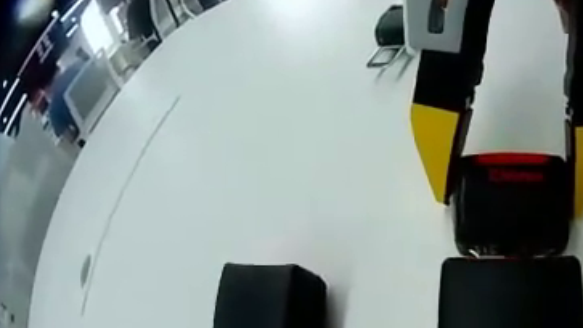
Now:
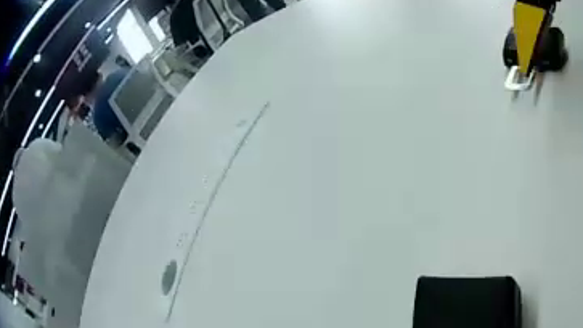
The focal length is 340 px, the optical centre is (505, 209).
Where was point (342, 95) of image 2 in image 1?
[235, 84]
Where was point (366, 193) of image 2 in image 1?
[229, 179]
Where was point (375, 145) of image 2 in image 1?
[246, 131]
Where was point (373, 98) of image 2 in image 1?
[258, 86]
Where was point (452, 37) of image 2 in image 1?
[343, 22]
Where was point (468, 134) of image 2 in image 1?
[325, 115]
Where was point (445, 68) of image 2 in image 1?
[327, 52]
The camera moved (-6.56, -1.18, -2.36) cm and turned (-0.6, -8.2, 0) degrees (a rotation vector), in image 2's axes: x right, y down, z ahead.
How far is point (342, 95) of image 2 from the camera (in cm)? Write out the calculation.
Match in image 1: (235, 84)
Lens distortion: too large to triangulate
Estimated depth: about 29.2 cm
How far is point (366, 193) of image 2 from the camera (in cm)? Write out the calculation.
Match in image 1: (229, 179)
Lens distortion: too large to triangulate
Estimated depth: about 22.5 cm
